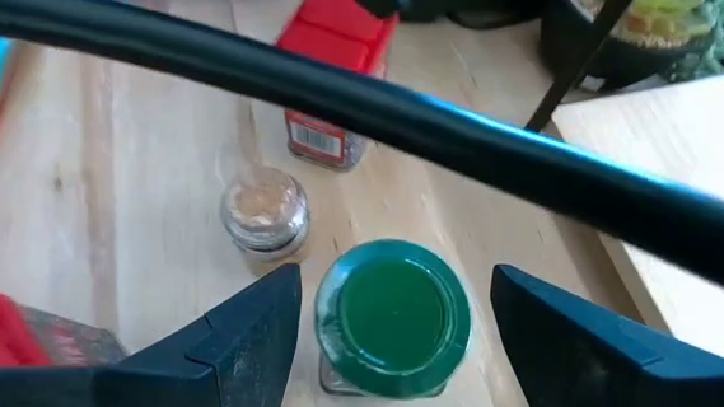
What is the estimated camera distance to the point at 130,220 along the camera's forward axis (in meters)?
0.23

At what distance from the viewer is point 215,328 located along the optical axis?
0.225 ft

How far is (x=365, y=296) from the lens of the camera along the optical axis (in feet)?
0.38

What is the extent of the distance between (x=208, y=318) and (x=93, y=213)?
0.679 feet

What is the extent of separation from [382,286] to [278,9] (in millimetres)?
277

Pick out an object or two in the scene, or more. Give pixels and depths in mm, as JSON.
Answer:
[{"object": "upright green-lidded jar", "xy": [391, 316], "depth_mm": 115}]

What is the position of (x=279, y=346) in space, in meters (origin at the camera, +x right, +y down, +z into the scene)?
(-0.017, 0.030, 0.085)

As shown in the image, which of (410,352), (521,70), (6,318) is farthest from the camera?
(521,70)

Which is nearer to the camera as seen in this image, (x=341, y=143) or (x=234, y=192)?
(x=234, y=192)

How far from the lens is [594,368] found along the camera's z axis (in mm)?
66

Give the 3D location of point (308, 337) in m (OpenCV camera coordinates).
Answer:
(-0.028, 0.070, 0.213)

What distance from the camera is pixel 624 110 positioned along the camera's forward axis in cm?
23.9

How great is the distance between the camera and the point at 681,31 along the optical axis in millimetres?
240

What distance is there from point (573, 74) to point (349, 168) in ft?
0.43

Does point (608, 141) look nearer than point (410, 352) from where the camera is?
No

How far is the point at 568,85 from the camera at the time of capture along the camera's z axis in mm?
208

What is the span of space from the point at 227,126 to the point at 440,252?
6.21 inches

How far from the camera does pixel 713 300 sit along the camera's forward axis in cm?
19.2
